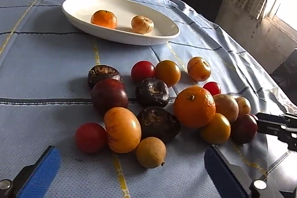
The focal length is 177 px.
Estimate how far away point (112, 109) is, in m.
0.154
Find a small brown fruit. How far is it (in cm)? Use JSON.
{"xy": [151, 152], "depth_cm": 14.4}
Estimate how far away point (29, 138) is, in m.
0.143
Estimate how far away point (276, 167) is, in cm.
18.1
